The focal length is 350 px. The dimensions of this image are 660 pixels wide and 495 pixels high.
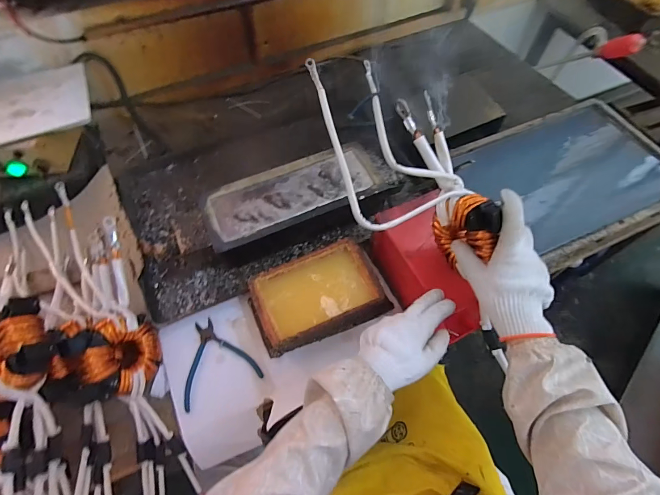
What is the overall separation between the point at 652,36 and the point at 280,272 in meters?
1.379

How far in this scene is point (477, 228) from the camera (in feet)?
1.470

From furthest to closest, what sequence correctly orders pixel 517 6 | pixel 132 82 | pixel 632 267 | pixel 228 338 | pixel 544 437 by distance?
pixel 632 267, pixel 517 6, pixel 132 82, pixel 228 338, pixel 544 437

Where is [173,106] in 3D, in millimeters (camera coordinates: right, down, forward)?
(-416, -375, 937)

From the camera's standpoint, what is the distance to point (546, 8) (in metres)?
1.241

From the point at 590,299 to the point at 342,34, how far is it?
55.22 inches

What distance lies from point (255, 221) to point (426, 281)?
31.7cm

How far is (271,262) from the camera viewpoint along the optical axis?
27.10 inches

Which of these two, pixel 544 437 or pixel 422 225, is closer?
pixel 544 437

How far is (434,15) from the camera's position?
1.074 meters

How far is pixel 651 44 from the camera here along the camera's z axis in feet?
3.586

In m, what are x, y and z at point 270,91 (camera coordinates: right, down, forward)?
(-0.167, -0.434, 0.984)

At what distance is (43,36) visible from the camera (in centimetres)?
73.6

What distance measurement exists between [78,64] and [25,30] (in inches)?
3.77

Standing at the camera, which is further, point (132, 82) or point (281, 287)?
point (132, 82)

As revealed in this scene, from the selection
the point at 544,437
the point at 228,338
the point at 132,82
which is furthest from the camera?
the point at 132,82

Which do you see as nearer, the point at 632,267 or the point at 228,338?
the point at 228,338

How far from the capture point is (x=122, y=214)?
0.695m

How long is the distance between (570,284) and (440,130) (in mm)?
1326

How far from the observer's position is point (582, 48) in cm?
112.5

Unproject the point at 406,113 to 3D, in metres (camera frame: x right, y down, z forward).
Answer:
(0.105, -0.184, 0.484)

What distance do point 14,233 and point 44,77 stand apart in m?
0.331

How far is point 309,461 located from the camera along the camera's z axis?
34.7 cm
